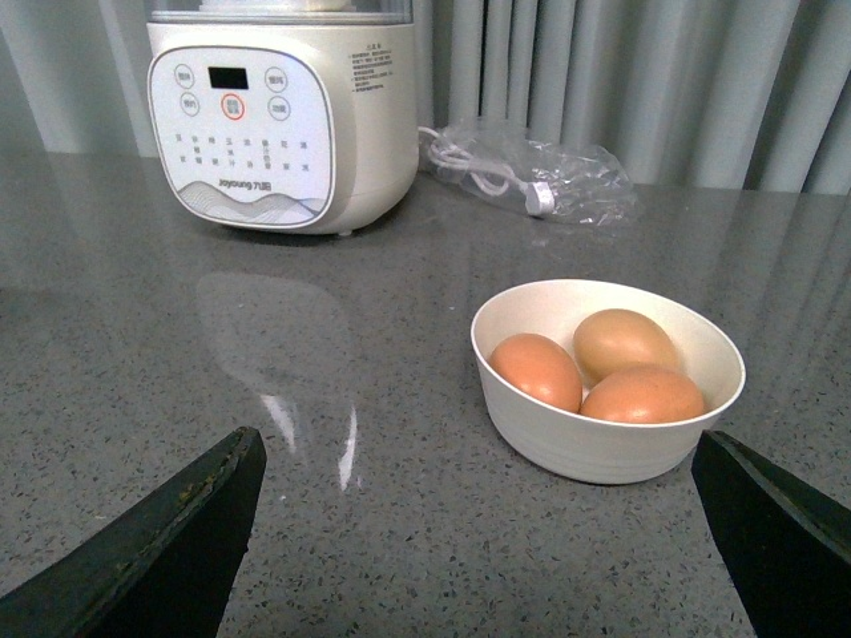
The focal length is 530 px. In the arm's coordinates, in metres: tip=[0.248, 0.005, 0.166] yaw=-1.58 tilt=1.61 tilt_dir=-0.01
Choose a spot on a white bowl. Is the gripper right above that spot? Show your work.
White bowl: at (585, 453)
Going straight down, the gripper lands: below the image
Offset right in the image ~ 0.052 m
Offset up in the image ~ 0.083 m
Image right, in the arm's axes = (cos(yaw), sin(yaw)) = (cos(-1.58), sin(-1.58)) = (-0.009, -1.000)
Image up, in the arm's axes = (-sin(yaw), cos(yaw)) = (1.000, -0.009)
Move = offset right * image right + offset up * image up = 0.052 * (-0.009, -1.000) + 0.083 * (1.000, -0.009) = (0.083, -0.053) m
New position = tip + move = (0.248, 0.005) + (0.083, -0.053) = (0.331, -0.048) m
Distance to move = sqrt(0.083**2 + (-0.053)**2) = 0.098 m
Lined up (within 0.02 m)? 0.098 >= 0.02, so no
